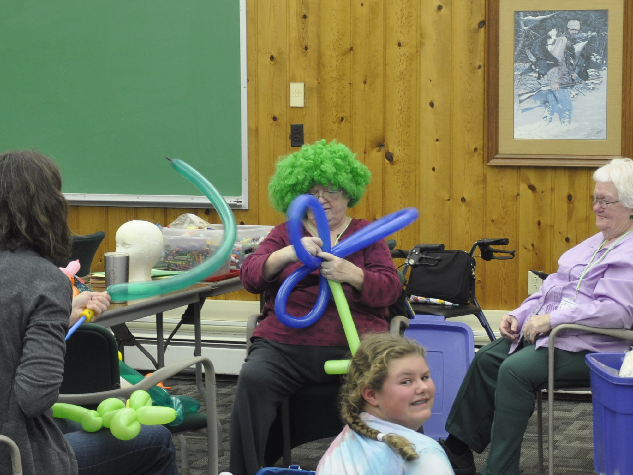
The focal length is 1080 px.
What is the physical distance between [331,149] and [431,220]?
1.68m

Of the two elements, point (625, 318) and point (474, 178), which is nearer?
point (625, 318)

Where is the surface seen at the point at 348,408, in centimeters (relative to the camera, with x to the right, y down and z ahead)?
(7, 36, 229)

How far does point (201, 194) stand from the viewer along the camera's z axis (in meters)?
5.73

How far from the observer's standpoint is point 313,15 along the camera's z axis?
5503 mm

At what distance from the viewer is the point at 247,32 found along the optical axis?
18.4 ft

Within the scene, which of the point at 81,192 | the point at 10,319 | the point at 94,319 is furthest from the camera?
the point at 81,192

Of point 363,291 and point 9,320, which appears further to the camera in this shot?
point 363,291

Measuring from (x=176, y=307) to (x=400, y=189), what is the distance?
66.4 inches

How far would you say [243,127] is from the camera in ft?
18.5

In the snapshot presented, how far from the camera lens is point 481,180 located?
5.31 meters

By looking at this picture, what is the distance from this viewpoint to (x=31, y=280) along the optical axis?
7.73 feet

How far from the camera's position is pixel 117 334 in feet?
16.3

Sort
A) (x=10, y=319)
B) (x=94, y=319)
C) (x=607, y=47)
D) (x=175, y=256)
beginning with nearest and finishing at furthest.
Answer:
(x=10, y=319), (x=94, y=319), (x=175, y=256), (x=607, y=47)

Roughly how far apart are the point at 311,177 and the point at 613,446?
1.37 meters

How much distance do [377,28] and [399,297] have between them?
6.57 feet

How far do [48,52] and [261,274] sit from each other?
2.68m

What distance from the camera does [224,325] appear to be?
579 cm

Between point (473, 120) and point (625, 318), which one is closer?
point (625, 318)

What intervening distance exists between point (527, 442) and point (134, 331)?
2.67 meters

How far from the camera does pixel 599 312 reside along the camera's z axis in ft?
11.8

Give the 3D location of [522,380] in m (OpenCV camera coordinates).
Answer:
(0.69, 0.48, 3.61)

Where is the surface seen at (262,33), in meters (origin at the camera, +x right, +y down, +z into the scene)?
(-0.27, -1.03, 5.59)
